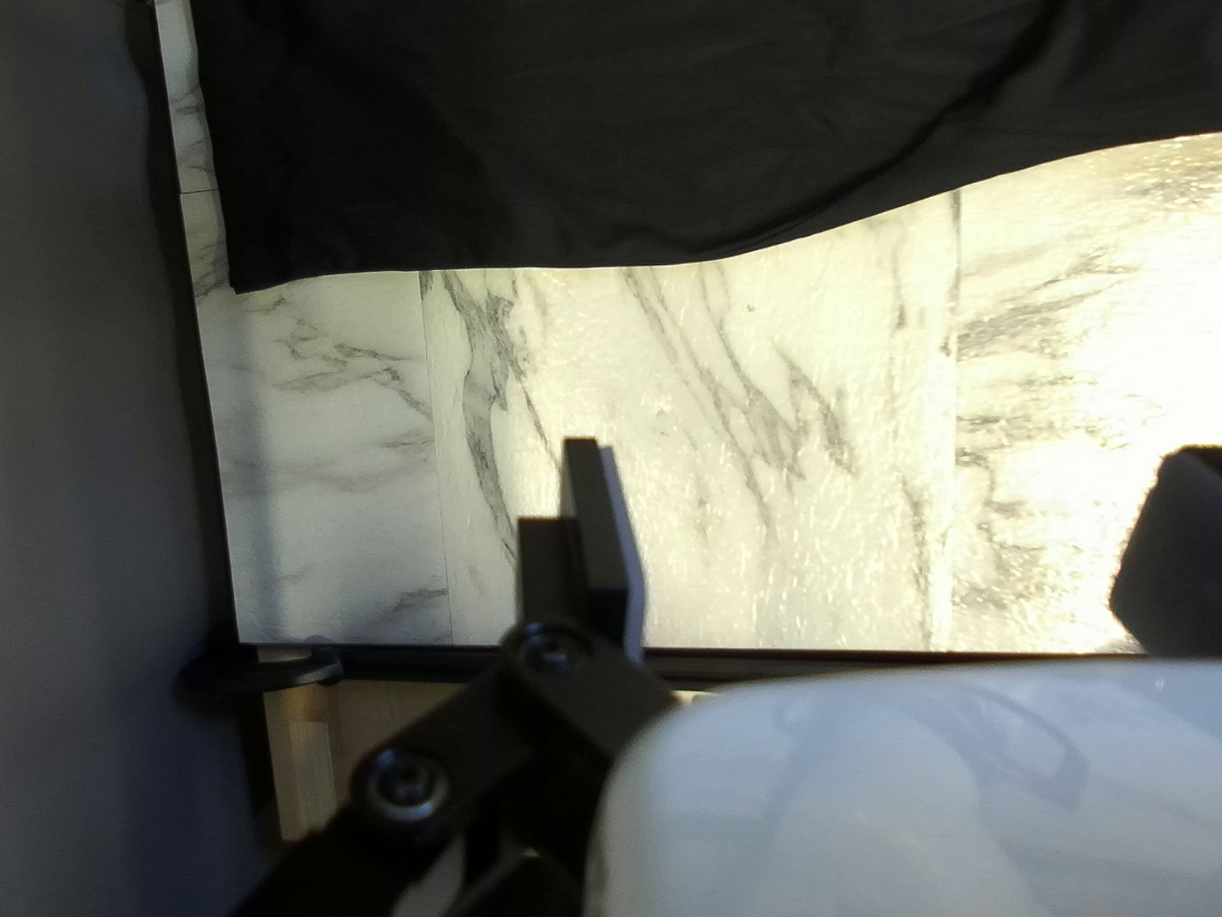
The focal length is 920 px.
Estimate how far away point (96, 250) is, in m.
0.552
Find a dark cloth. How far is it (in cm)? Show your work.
Location: (455, 132)
Edge pixels: (214, 144), (1119, 144)
Size in the image = 1119 - 214 = 905 px
Physical size: about 50.7 cm
Distance from the camera = focal length * physical size / size in the image = 920 * 50.7 / 905 = 51.5 cm
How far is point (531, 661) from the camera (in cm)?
10.0
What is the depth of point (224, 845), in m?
0.687
